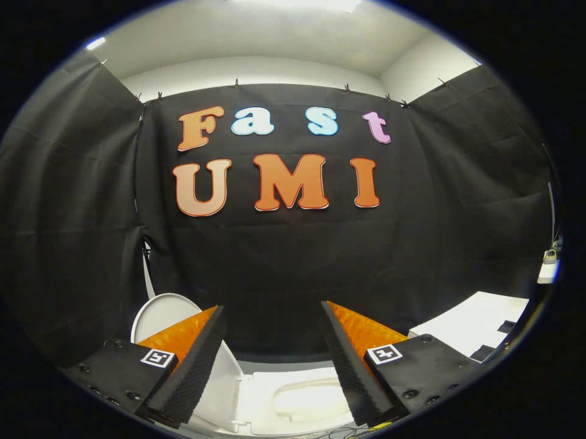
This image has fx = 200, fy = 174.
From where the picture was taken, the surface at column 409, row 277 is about 112.8 cm away.
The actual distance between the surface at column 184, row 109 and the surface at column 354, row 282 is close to 176.1 cm.
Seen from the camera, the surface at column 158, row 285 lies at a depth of 103.3 cm.
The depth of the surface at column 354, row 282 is 110.4 cm.
